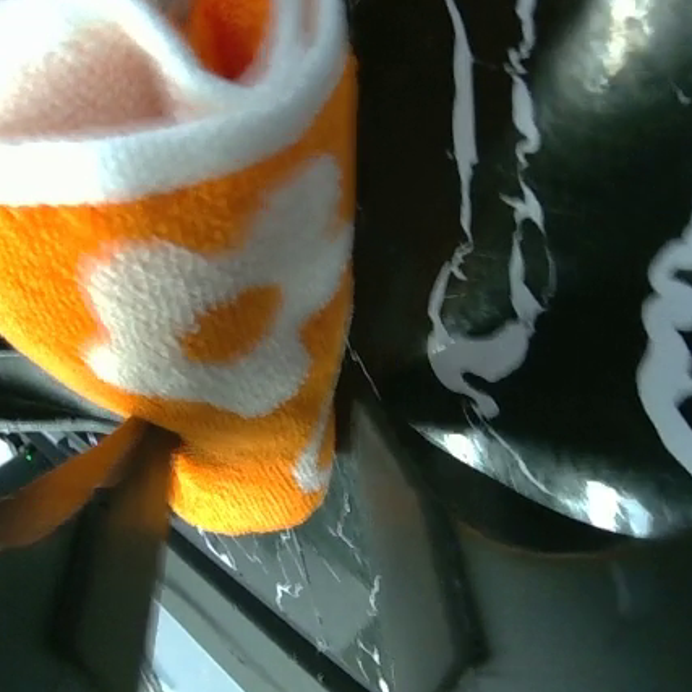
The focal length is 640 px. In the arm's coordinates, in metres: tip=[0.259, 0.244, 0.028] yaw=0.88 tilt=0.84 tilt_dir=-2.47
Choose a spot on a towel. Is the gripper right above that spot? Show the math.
Towel: at (123, 180)
Going straight down, the gripper lands at: (321, 367)
Gap right in the picture ≈ 0.008 m (measured parallel to the ground, though from here the point appears left of the landing spot)
Gap up in the picture ≈ 0.072 m
Picture right, in the arm's axes = (cos(yaw), sin(yaw)) = (cos(0.88), sin(0.88)) = (0.637, 0.771)
Picture up, in the arm's axes = (-sin(yaw), cos(yaw)) = (-0.771, 0.637)
Move = gap right × picture right + gap up × picture up = 0.008 × (0.637, 0.771) + 0.072 × (-0.771, 0.637) = (-0.050, 0.052) m
Goal = tip + move = (0.259, 0.244) + (-0.050, 0.052) = (0.209, 0.296) m
Length of the move = √((-0.050)² + 0.052²) = 0.072 m
Lined up (within 0.02 m)? 0.072 ≥ 0.02, so no
